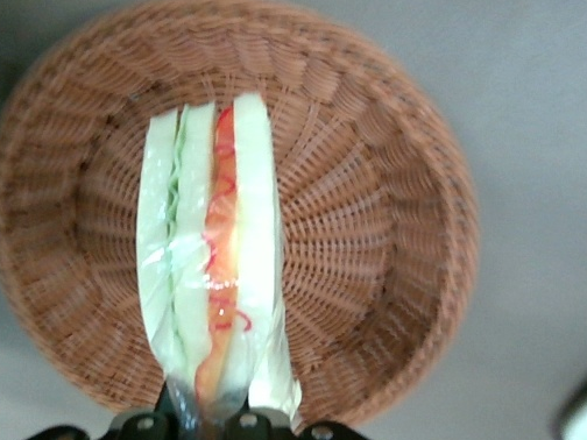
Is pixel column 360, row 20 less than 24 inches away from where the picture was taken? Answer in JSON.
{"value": true}
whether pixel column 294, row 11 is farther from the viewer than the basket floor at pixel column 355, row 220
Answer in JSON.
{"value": false}
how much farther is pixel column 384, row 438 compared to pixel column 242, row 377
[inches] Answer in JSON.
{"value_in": 10.3}
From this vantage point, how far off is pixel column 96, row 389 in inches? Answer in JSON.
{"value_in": 12.1}
